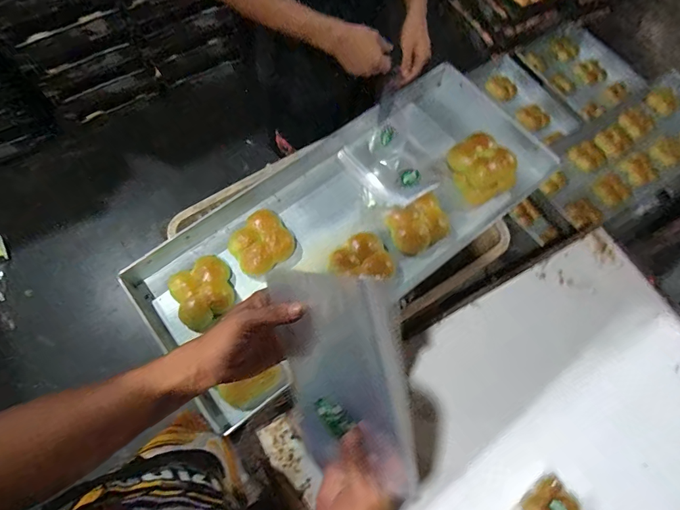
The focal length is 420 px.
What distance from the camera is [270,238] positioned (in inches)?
31.26

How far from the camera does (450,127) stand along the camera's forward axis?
99.2 cm

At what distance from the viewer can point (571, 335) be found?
1235 millimetres

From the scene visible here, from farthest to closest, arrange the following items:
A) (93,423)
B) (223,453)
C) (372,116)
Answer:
(372,116)
(223,453)
(93,423)

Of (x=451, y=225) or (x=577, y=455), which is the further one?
(x=577, y=455)

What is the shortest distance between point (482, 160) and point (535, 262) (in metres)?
0.530

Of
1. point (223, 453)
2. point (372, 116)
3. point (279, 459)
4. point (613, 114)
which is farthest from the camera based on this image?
point (613, 114)

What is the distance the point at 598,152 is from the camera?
1.559 meters

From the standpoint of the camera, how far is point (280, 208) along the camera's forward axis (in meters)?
0.860

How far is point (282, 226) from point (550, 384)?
925 millimetres

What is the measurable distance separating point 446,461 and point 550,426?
0.328 m

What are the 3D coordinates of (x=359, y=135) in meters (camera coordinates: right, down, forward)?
(0.040, -0.265, 0.920)

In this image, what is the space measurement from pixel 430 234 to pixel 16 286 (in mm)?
1407

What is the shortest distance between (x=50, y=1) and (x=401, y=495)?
5.143 ft

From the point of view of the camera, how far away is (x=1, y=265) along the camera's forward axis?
4.498ft

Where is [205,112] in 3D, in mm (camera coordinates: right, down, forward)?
(-556, -584, 1675)

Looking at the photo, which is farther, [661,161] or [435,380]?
[661,161]

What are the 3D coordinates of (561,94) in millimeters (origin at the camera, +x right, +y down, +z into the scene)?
(879, -639, 1712)

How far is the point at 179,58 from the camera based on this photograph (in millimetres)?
1594

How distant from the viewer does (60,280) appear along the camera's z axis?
55.83 inches

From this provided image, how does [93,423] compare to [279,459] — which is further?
[279,459]

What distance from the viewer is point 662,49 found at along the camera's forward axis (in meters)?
1.949

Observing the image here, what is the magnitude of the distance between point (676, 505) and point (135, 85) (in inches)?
84.72
